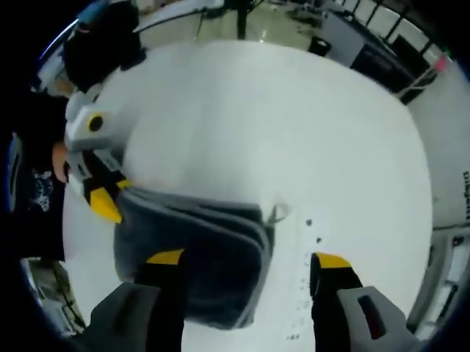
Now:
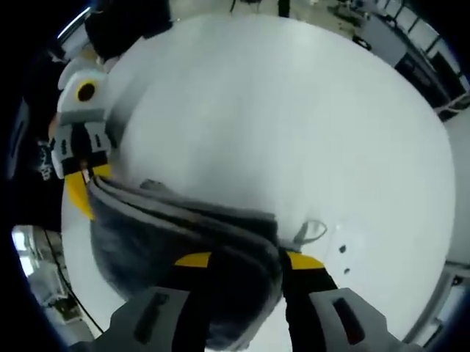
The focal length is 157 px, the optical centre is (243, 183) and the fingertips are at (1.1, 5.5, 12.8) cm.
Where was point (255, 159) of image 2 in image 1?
[231, 161]
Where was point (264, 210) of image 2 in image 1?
[248, 201]
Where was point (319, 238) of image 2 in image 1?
[289, 217]
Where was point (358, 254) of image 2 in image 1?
[329, 228]
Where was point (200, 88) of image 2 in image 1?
[182, 112]
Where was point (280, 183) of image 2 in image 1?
[251, 177]
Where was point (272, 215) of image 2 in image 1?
[256, 205]
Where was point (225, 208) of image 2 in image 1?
[223, 202]
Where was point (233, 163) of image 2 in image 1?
[215, 166]
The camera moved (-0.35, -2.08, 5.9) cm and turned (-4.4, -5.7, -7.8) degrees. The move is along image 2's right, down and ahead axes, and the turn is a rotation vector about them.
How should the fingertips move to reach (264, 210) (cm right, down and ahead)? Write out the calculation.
Same point in image 1: (248, 201)
Lens distortion: too large to triangulate
Estimated depth ≈ 15.8 cm
Right of the camera = (x − centre x) × depth / focal length = (264 − 243) × 15.8 / 157 = 2.1 cm
Down from the camera = (y − centre y) × depth / focal length = (210 − 183) × 15.8 / 157 = 2.7 cm
From the fingertips = (right, down, depth) − fingertips = (2.1, 2.7, 15.8) − (1.1, 5.5, 12.8) = (1.0, -2.8, 3.0) cm
Between the fingers? no
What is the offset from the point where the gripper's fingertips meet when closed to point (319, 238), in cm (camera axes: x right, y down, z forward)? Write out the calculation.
Same point in image 1: (289, 217)
Lens distortion: too large to triangulate
Estimated depth ≈ 15.1 cm
Right of the camera ≈ 8.4 cm
Down from the camera ≈ 6.2 cm
From the fingertips = (right, down, depth) − fingertips = (8.4, 6.2, 15.1) − (1.1, 5.5, 12.8) = (7.3, 0.7, 2.3) cm
Between the fingers? no
